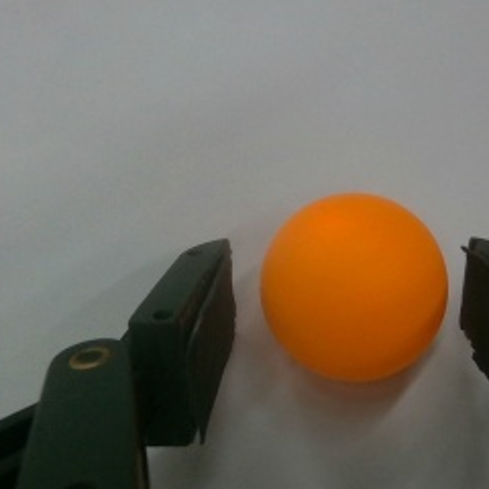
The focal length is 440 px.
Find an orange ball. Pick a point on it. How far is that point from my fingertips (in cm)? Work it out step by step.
Where the fingertips would meet: at (346, 269), depth ≈ 11.2 cm
Orange ball: at (353, 286), depth ≈ 7.9 cm
Forward = object depth - fingertip depth = 7.9 - 11.2 = -3.3 cm
Right of the fingertips ≈ -0.2 cm
Down from the fingertips ≈ 0.1 cm
Total distance = √(forward² + right² + down²) = √((-3.3)² + (-0.2)² + 0.1²) = 3.3 cm
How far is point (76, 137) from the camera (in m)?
0.130
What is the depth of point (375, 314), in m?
0.079
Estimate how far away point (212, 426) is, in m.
0.094
